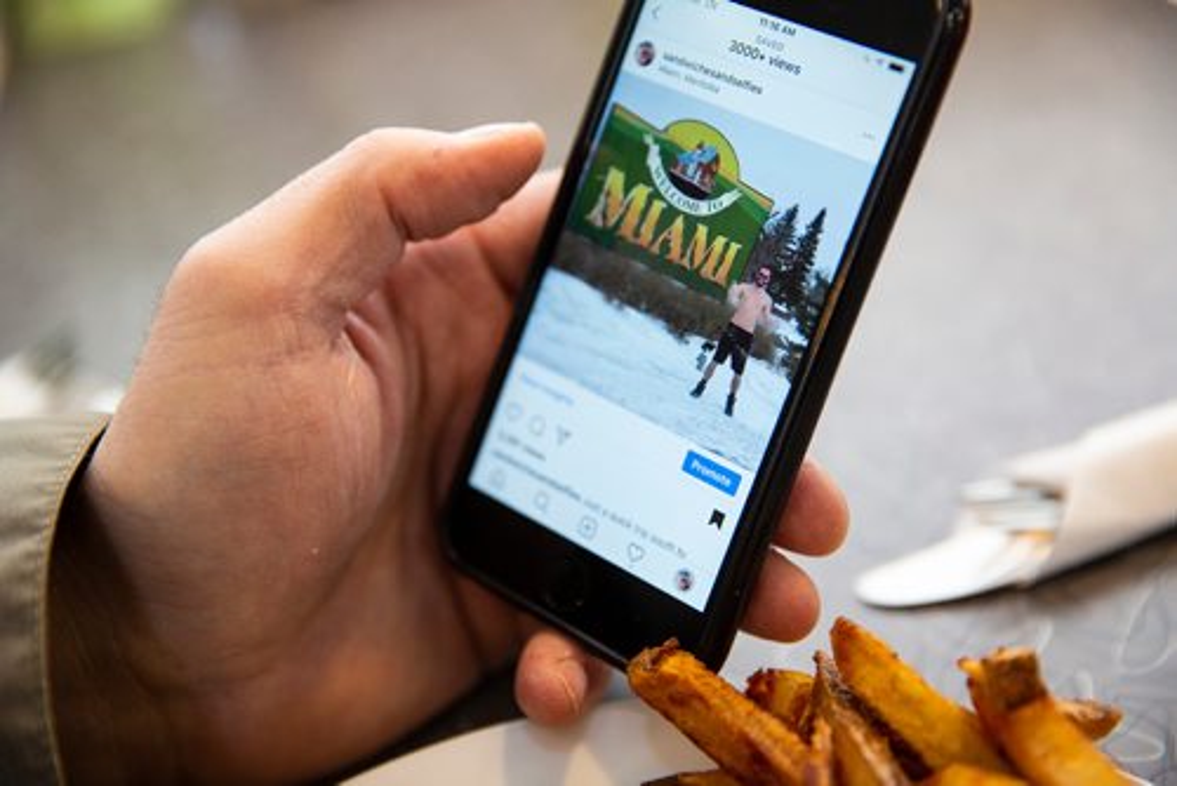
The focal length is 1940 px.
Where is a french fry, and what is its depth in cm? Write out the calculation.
Pixel: (909, 702)
Opposite edges: (832, 634), (1008, 770)
Apparent size = √((1008 - 832)² + (770 - 634)²) = 222 px
True size ≈ 4.6 cm
Depth = focal length · true size / apparent size = 1940 · 4.6 / 222 = 40.2 cm
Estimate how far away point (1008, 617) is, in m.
0.496
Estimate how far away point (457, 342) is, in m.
0.533
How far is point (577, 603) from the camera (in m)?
0.479
